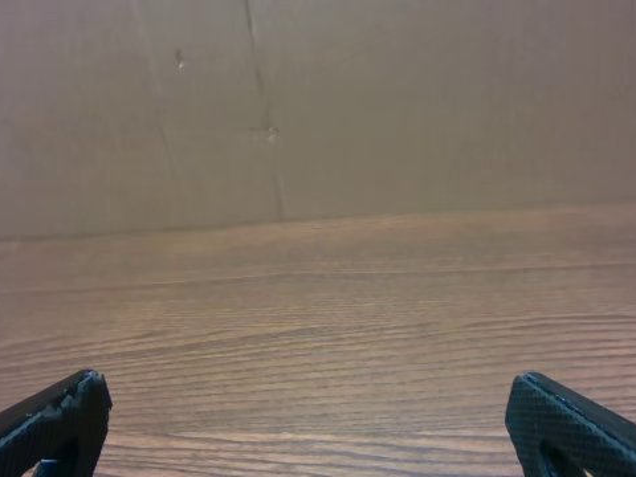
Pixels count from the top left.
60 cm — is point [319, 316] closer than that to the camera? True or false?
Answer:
true
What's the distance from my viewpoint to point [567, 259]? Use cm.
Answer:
46.8 cm
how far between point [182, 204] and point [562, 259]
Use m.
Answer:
0.509 m
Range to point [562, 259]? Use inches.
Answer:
18.5 in
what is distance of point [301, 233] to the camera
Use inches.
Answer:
23.6 in
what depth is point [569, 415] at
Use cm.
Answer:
7.5 cm
